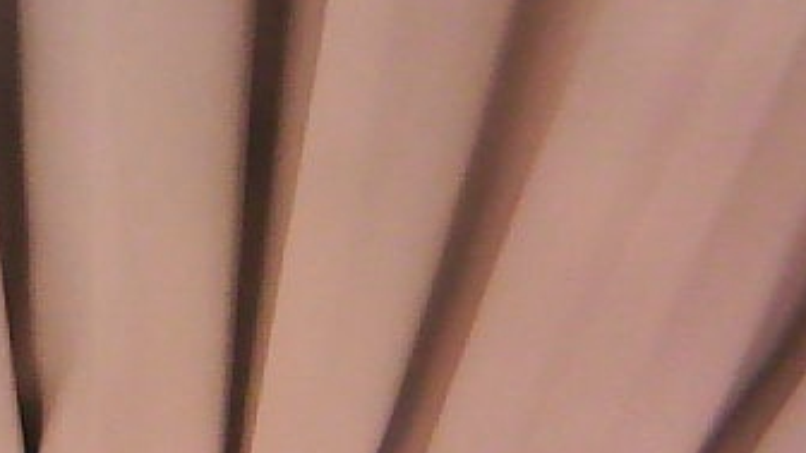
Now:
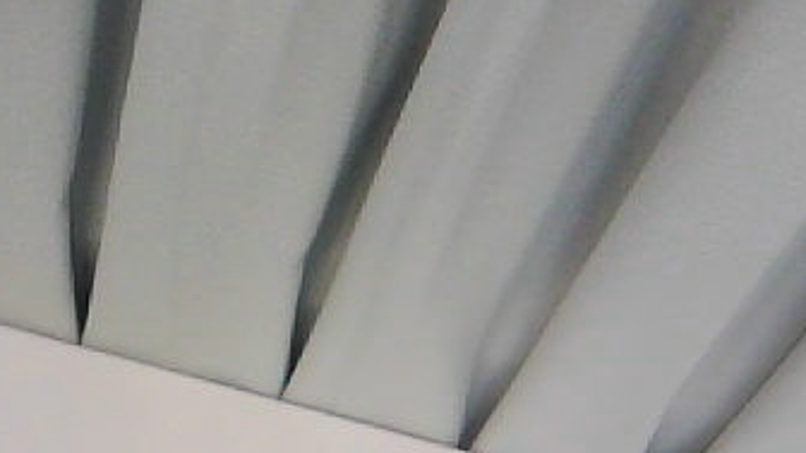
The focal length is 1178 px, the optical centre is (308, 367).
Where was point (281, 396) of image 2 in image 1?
out of view
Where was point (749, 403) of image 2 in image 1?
out of view
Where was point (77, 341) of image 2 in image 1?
out of view
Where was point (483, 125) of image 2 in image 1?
out of view
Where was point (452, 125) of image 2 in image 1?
out of view
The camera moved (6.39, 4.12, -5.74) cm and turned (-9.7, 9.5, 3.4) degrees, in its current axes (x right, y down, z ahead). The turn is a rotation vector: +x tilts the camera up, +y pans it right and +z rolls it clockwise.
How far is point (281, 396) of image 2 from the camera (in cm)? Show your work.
In image 1: out of view, so can't triangulate
Estimated depth ≈ 71.1 cm
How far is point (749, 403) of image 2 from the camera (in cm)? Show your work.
In image 1: out of view, so can't triangulate
Estimated depth ≈ 65.4 cm
